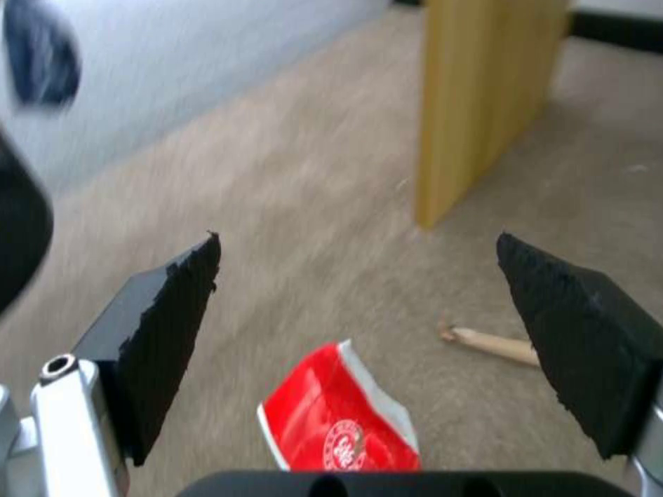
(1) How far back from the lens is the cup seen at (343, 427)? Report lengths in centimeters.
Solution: 24.7 centimeters.
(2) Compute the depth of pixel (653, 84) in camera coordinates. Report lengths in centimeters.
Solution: 53.3 centimeters.
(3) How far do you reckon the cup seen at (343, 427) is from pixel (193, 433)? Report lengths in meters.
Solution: 0.149 meters.
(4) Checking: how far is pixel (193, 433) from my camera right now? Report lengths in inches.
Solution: 12.1 inches.
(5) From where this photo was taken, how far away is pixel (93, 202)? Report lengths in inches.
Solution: 21.3 inches.
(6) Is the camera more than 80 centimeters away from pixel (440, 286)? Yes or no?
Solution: No.
